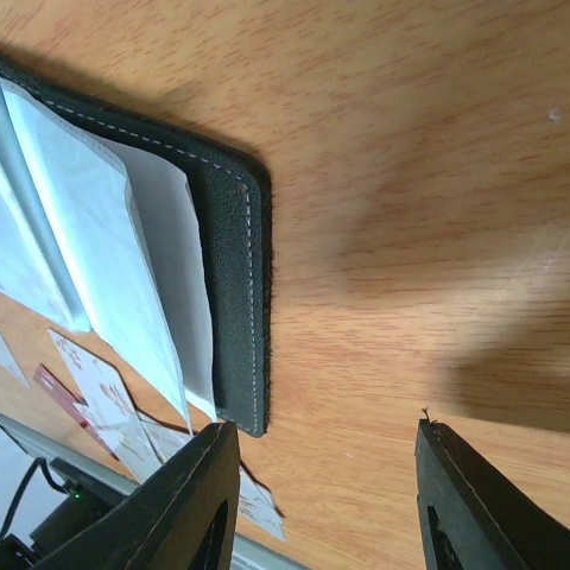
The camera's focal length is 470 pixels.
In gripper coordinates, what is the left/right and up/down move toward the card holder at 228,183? left: 0.8 in; up: 2.0 in
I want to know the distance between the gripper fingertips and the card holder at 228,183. roughly 2.2 in
